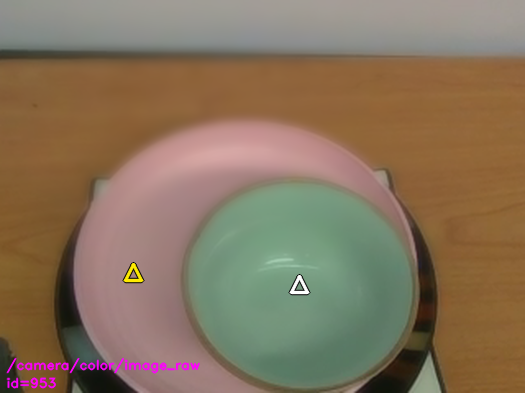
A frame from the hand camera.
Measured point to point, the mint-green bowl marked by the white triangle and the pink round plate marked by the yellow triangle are 101 mm apart.
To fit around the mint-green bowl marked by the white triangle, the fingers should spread 116 mm.
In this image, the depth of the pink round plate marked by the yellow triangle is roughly 382 mm.
